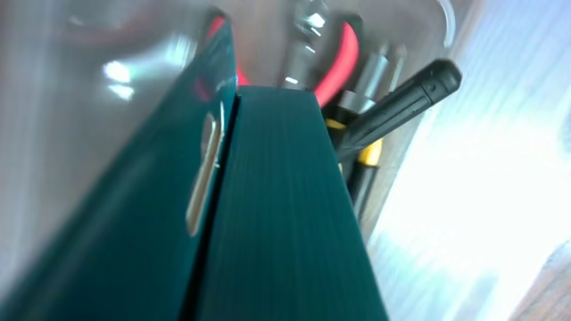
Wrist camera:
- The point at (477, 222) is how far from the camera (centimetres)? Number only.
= 20.2
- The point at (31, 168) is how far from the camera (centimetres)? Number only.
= 20.4
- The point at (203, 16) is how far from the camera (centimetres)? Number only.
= 17.4
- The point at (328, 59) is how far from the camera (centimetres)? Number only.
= 17.8
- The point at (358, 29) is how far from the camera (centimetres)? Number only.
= 17.4
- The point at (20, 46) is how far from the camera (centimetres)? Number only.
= 18.5
